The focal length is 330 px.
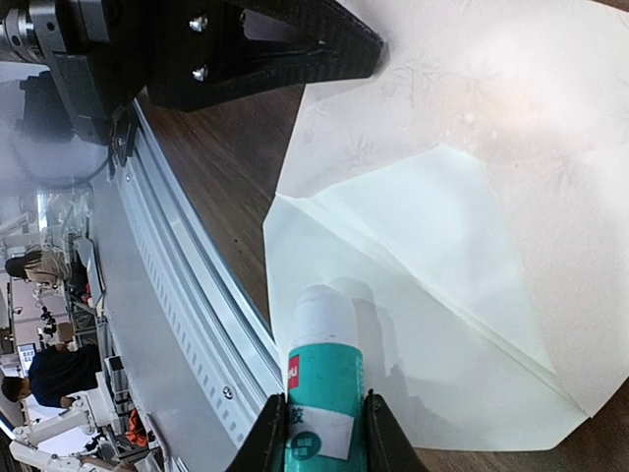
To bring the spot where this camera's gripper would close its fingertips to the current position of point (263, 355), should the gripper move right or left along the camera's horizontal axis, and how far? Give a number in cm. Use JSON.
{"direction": "left", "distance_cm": 3.4}

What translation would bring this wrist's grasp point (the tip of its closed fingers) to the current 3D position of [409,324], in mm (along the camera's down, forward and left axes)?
(-21, 25, -32)

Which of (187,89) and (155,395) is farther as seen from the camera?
(155,395)

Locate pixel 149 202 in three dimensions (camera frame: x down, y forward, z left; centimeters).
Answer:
(-3.2, 30.2, 16.9)

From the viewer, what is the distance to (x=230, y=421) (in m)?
0.226

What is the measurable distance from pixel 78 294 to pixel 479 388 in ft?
12.197

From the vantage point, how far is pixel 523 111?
0.268 ft

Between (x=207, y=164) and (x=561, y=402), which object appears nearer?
(x=561, y=402)

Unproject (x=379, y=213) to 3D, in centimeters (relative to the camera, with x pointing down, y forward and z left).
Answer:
(-0.7, 12.2, -2.2)

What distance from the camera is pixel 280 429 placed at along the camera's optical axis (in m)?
0.071

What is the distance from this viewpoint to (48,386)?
5.569 ft

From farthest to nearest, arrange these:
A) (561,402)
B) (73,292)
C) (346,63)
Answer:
(73,292), (346,63), (561,402)

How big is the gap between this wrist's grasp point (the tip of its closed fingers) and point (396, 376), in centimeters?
4.2

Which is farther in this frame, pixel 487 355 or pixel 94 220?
pixel 94 220

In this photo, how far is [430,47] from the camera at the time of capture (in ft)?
0.326

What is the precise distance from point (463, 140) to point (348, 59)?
0.049 m

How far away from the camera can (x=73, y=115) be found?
89 mm

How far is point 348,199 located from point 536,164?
7.2 cm

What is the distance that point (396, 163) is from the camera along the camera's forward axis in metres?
0.115

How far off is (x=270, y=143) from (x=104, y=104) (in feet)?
0.297

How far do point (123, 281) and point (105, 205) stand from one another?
158 millimetres

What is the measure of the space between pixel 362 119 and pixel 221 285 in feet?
0.477

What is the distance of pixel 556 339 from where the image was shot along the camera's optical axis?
79mm

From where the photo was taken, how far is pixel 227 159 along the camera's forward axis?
19.6cm

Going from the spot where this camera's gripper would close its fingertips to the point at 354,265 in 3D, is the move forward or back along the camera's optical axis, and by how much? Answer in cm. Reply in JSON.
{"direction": "forward", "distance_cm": 4.1}

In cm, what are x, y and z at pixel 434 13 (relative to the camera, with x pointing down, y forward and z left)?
(-7.8, 9.6, -4.1)

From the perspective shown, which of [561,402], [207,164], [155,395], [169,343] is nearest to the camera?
[561,402]
